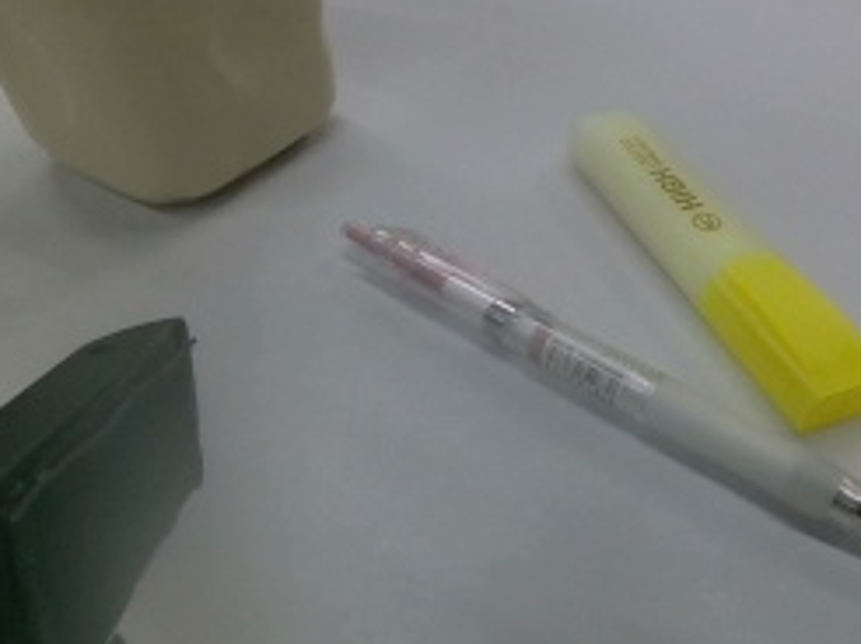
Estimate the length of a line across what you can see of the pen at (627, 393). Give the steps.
Physical size ~ 1.3 cm
Opposite edges: (614, 418), (643, 366)
Size in pixels = sqrt((643 - 614)**2 + (418 - 366)**2) = 60 px
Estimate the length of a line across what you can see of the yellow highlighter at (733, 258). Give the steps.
Physical size ~ 2.1 cm
Opposite edges: (691, 296), (756, 238)
Size in pixels = sqrt((756 - 691)**2 + (296 - 238)**2) = 87 px
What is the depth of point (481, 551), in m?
0.143
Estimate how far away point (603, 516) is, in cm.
14.7
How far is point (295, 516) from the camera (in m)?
0.149
